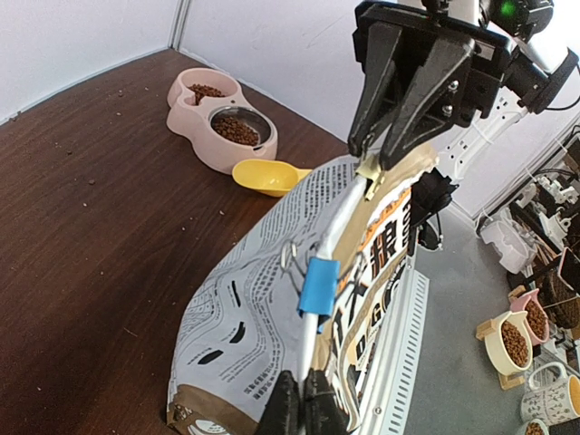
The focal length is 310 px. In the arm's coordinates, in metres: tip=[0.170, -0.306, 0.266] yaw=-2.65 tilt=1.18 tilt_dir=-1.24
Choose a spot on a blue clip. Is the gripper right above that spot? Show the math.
Blue clip: at (321, 281)
Spot straight below the gripper: (213, 423)
Offset right in the image: about 0.002 m
Offset up in the image: about 0.036 m
Image right, in the arm's axes = (cos(yaw), sin(yaw)) = (cos(-2.65), sin(-2.65)) = (-0.882, -0.472)
Image up, in the arm's axes = (-sin(yaw), cos(yaw)) = (0.472, -0.882)
Move = offset right * image right + offset up * image up = 0.002 * (-0.882, -0.472) + 0.036 * (0.472, -0.882) = (0.015, -0.033) m
Goal = tip + move = (0.170, -0.306) + (0.015, -0.033) = (0.185, -0.339) m
Length of the move = sqrt(0.015^2 + (-0.033)^2) = 0.036 m
Lined up (within 0.02 m)? 0.036 >= 0.02, so no
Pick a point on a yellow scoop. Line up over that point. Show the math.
Yellow scoop: at (270, 177)
Spot straight below the gripper: (213, 423)
Offset right in the image: about 0.027 m
Offset up in the image: about 0.351 m
Image right, in the arm's axes = (cos(yaw), sin(yaw)) = (cos(-2.65), sin(-2.65)) = (-0.882, -0.472)
Image up, in the arm's axes = (-sin(yaw), cos(yaw)) = (0.472, -0.882)
Move = offset right * image right + offset up * image up = 0.027 * (-0.882, -0.472) + 0.351 * (0.472, -0.882) = (0.142, -0.322) m
Goal = tip + move = (0.170, -0.306) + (0.142, -0.322) = (0.312, -0.628) m
Length of the move = sqrt(0.142^2 + (-0.322)^2) = 0.352 m
Lined up to begin with (within 0.02 m)? 0.352 >= 0.02, so no
